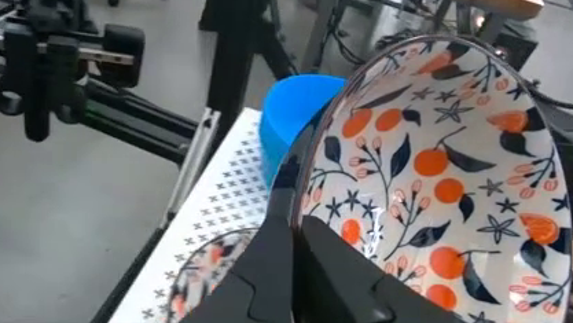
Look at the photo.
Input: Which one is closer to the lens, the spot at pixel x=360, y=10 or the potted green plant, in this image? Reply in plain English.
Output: I don't see a potted green plant.
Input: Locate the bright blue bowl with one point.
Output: x=289, y=114
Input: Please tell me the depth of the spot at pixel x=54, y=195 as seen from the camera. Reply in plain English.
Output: It's 1.465 meters away.
